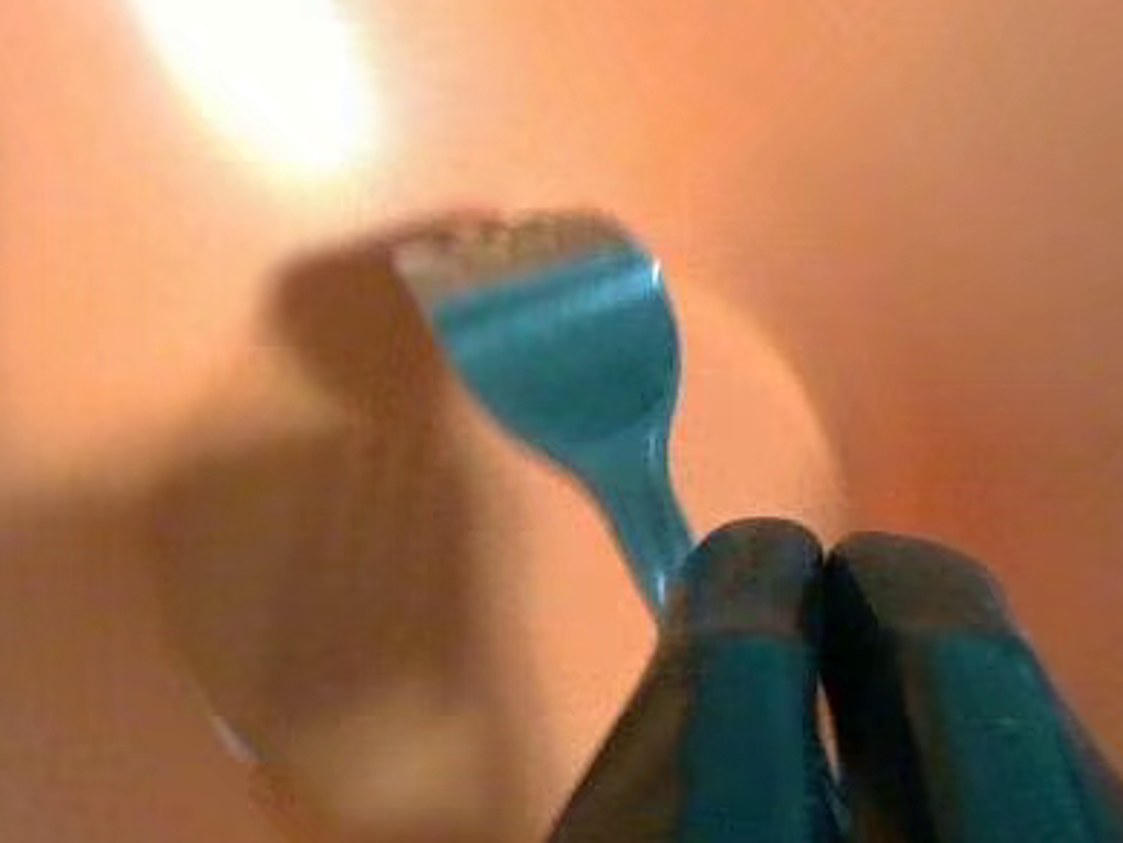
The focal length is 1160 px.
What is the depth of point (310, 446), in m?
0.162
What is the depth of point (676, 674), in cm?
7.6
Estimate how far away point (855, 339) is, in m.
0.178
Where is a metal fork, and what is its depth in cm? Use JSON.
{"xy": [544, 339], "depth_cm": 15.3}
